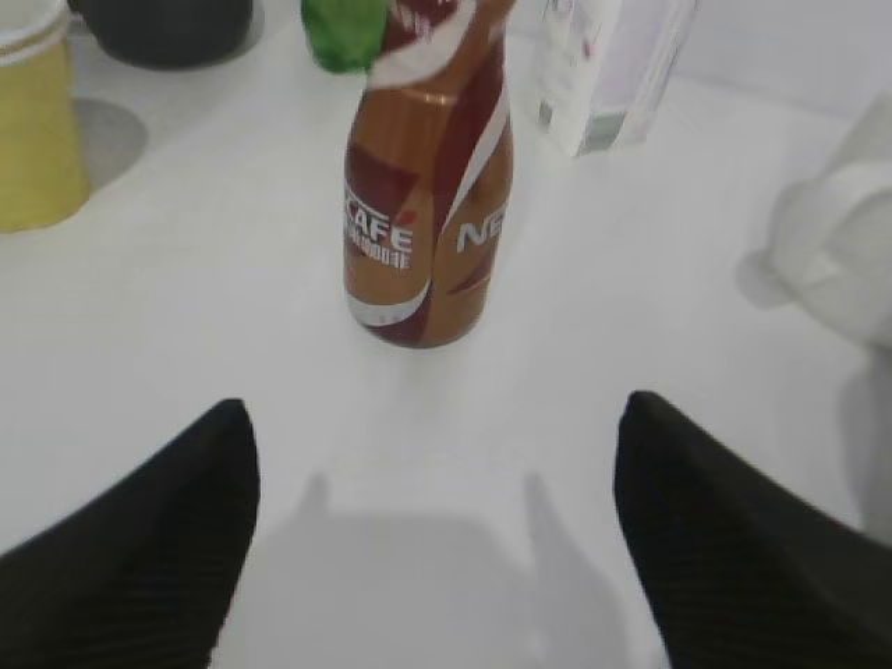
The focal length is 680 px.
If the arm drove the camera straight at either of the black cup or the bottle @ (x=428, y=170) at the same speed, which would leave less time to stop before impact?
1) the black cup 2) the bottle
2
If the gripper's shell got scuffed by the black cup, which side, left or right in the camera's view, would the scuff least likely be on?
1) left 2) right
2
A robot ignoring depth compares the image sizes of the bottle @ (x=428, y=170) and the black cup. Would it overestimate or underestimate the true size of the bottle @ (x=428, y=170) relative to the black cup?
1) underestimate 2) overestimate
2
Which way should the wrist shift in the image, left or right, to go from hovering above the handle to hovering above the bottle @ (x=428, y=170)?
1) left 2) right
1
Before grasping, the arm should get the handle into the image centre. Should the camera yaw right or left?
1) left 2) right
2
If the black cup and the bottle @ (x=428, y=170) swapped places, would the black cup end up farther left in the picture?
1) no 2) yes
1
